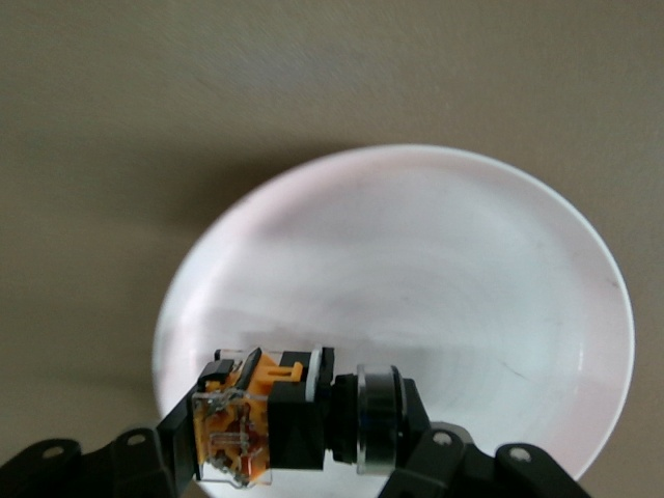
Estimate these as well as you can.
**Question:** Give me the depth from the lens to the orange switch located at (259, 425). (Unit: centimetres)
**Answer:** 11.9cm

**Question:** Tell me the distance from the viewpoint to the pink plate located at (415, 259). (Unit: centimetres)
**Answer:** 15.6cm

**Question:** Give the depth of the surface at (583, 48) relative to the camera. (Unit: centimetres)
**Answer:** 13.8cm

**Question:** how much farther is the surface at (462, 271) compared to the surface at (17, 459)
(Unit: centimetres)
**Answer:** 5.4cm

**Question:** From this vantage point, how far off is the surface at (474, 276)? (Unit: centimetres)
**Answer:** 15.8cm

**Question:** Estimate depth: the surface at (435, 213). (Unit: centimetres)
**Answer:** 14.9cm

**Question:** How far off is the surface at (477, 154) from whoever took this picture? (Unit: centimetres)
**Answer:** 14.7cm

